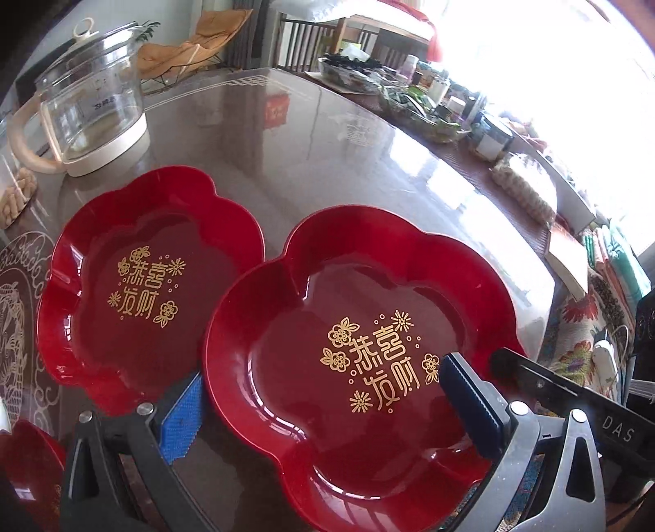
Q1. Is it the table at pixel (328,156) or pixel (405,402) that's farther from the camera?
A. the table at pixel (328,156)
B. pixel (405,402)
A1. A. the table at pixel (328,156)

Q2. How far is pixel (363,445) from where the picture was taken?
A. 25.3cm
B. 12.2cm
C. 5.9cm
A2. B. 12.2cm

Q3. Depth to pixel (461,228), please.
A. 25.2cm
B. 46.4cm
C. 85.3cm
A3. A. 25.2cm

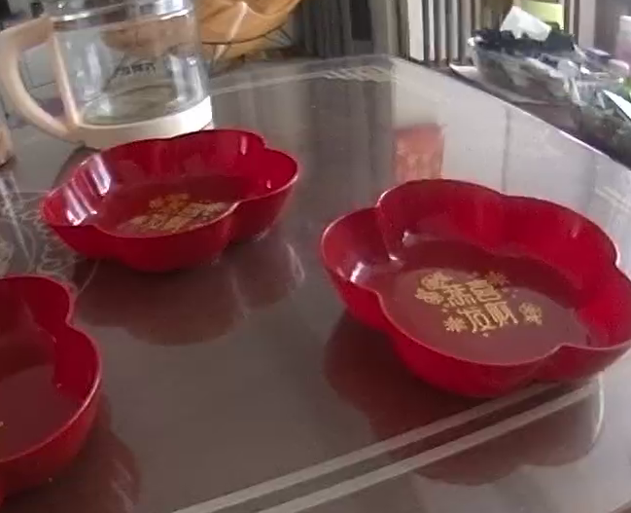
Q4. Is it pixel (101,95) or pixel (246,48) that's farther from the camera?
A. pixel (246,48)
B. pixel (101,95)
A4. A. pixel (246,48)

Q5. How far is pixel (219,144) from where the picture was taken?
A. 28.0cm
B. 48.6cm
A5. B. 48.6cm

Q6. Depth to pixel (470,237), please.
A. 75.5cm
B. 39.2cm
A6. B. 39.2cm

